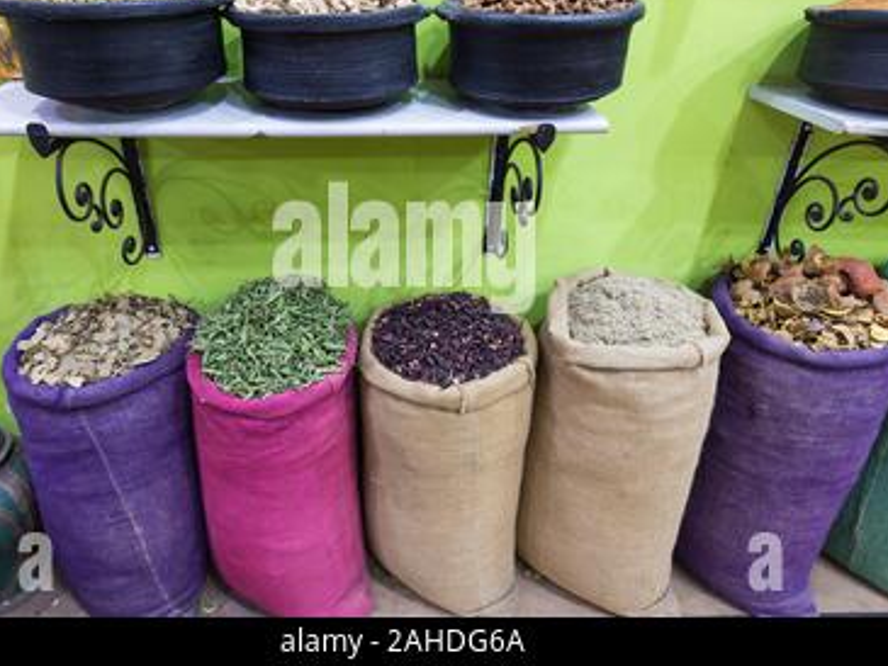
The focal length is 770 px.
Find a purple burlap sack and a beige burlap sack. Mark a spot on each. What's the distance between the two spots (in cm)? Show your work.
Purple burlap sack: at (782, 460), depth ≈ 156.3 cm
Beige burlap sack: at (614, 458), depth ≈ 153.4 cm
Gap in the image plane ≈ 34.9 cm
Depth gap = 156.3 − 153.4 = 2.9 cm
Total distance = √(gap in the image plane² + depth gap²) = √(34.9² + 2.9²) = 35.0 cm
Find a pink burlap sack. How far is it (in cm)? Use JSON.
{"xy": [285, 494], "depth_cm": 152.1}
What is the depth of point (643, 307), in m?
1.517
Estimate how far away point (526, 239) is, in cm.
170.2
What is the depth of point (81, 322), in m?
1.589
